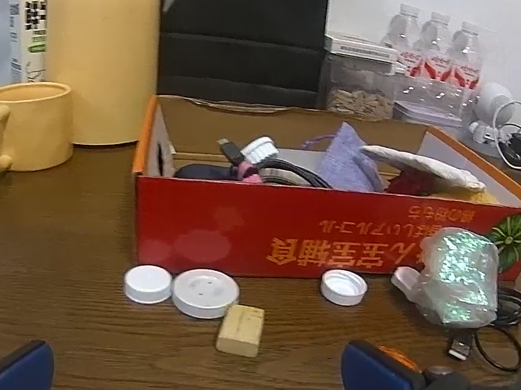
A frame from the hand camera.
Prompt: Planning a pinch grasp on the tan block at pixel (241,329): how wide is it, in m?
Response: About 0.023 m

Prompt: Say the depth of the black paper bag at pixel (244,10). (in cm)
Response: About 58.0 cm

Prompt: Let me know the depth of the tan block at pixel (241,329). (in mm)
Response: About 244 mm

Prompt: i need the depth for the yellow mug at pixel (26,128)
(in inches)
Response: About 16.6 in

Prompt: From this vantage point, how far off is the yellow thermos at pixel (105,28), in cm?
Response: About 45.6 cm

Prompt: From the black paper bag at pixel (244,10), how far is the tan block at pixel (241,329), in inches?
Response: About 19.6 in

